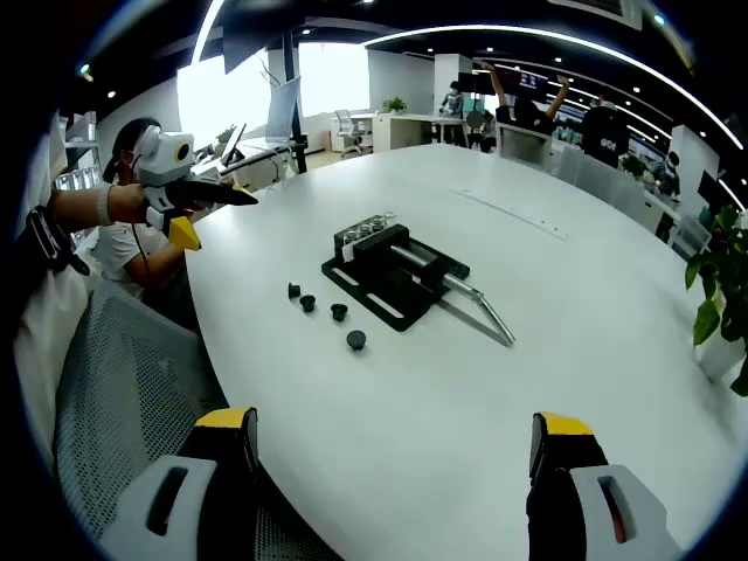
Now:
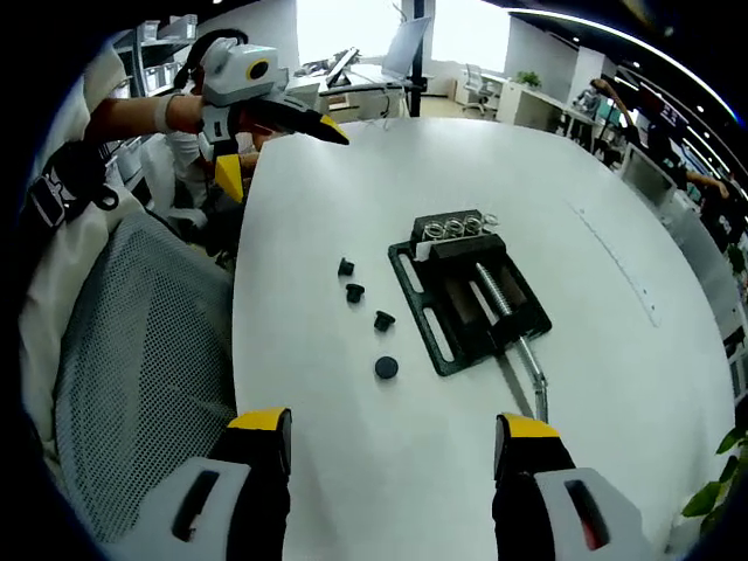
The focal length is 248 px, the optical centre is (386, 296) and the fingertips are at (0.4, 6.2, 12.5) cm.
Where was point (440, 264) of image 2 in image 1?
[364, 259]
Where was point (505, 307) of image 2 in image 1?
[424, 263]
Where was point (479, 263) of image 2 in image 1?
[393, 245]
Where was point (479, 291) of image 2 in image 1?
[401, 262]
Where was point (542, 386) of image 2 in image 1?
[480, 297]
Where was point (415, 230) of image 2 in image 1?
[336, 245]
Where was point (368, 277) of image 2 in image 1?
[314, 289]
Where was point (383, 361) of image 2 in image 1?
[352, 334]
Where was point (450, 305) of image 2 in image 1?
[384, 281]
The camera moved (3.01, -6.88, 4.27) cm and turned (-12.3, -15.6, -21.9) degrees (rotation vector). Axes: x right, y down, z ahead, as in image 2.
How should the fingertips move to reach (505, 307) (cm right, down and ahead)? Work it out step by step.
Match in image 1: (424, 263)
Lens distortion: small
Without the rotation = (424, 263) rotated by (12.3, 15.6, 21.9) degrees = (523, 235)
Shift in y = 235 - 307 = -72 px
Pixels from centre = 235 - 296 = -61 px
Depth = (focal length * move down - pixels from centre * move ahead) / shift = (248 * (-6.88) - (-61) * 4.27) / (-72) = (-1706.24 - (-260.47)) / (-72) = -1445.77 / (-72) = 20.1 cm
Right of the camera: about 10.5 cm
Down from the camera: about 1.0 cm
Offset = (right, down, depth) - fingertips = (10.5, 1.0, 20.1) - (0.4, 6.2, 12.5) = (10.1, -5.2, 7.6) cm
Between the fingers? no
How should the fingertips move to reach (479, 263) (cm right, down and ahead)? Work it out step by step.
Match in image 1: (393, 245)
Lens distortion: small
Without the rotation = (393, 245) rotated by (12.3, 15.6, 21.9) degrees = (497, 203)
Shift in y = 203 - 263 = -60 px
Pixels from centre = 203 - 296 = -93 px
Depth = (focal length * move down - pixels from centre * move ahead) / shift = (248 * (-6.88) - (-93) * 4.27) / (-60) = (-1706.24 - (-397.11)) / (-60) = -1309.13 / (-60) = 21.8 cm
Right of the camera: about 8.7 cm
Down from the camera: about -3.1 cm
Offset = (right, down, depth) - fingertips = (8.7, -3.1, 21.8) - (0.4, 6.2, 12.5) = (8.3, -9.3, 9.3) cm
Between the fingers? no
